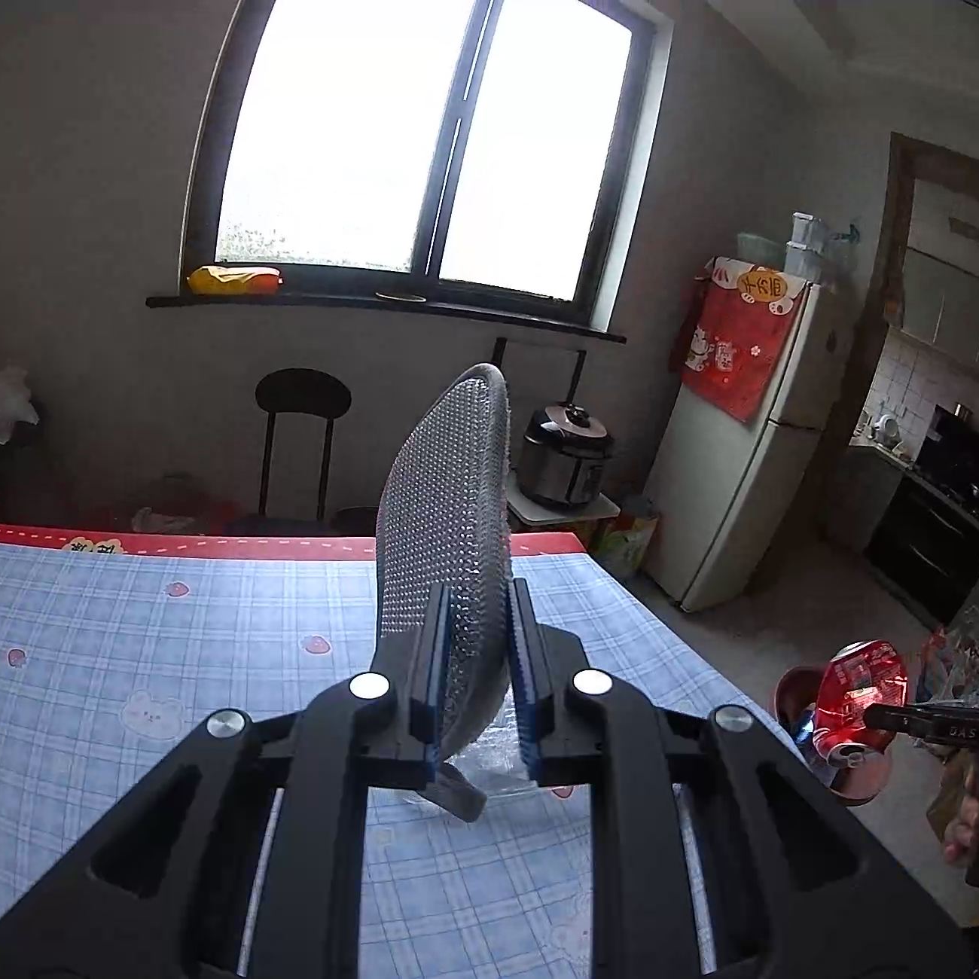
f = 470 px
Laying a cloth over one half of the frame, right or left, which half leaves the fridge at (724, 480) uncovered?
left
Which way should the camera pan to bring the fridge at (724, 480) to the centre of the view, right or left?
right
